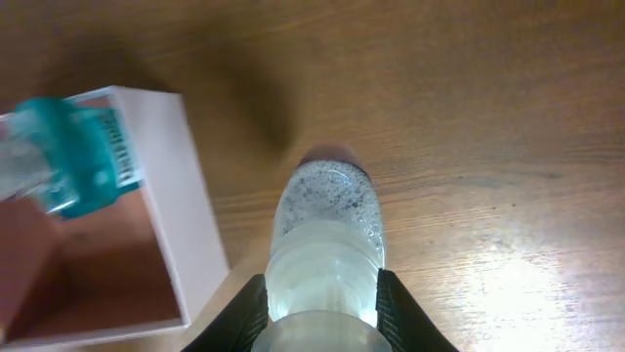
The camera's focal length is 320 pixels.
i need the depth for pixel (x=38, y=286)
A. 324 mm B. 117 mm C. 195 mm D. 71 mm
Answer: A.
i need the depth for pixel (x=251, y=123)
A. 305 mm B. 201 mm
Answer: A.
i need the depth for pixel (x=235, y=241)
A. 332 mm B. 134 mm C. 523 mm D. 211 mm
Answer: A.
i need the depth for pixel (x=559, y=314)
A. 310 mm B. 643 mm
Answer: A.
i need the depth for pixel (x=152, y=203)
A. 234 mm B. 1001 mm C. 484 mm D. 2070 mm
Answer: A.
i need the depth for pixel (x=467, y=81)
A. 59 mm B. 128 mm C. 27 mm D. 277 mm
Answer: D.
